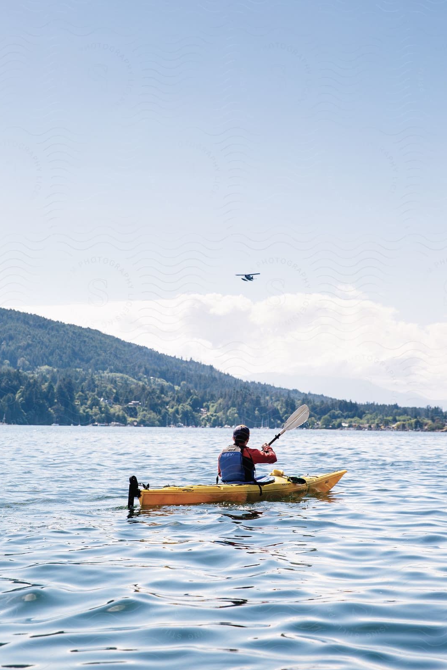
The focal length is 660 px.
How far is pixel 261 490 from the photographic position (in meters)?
15.2

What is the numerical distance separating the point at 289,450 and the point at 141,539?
3435 cm

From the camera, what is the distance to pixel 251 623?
6.35 m

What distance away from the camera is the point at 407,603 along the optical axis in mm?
7121

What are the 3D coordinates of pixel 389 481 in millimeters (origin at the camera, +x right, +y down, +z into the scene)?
(5592, 4949, 22009)

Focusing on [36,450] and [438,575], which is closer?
[438,575]

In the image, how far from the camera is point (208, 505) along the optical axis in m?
14.6

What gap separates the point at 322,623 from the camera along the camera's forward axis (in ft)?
21.0

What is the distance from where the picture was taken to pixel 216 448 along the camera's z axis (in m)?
49.8

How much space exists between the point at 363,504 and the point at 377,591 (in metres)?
8.46

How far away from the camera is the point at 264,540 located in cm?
1072

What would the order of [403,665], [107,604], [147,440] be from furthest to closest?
[147,440], [107,604], [403,665]

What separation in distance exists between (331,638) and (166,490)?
27.8ft

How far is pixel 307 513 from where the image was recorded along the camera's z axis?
14025mm

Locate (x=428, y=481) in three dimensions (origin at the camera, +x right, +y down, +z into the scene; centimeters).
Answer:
(701, 503, 2235)

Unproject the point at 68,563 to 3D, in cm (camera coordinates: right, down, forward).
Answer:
(-211, 313, 896)

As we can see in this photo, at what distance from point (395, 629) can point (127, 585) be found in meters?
3.14

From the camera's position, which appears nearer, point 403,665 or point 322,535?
point 403,665

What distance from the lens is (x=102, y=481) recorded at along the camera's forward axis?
21775 millimetres

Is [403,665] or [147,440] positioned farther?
[147,440]

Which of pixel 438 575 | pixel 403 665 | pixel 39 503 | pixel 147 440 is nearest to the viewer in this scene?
pixel 403 665

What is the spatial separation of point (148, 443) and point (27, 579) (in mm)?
55558

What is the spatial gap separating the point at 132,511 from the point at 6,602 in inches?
262
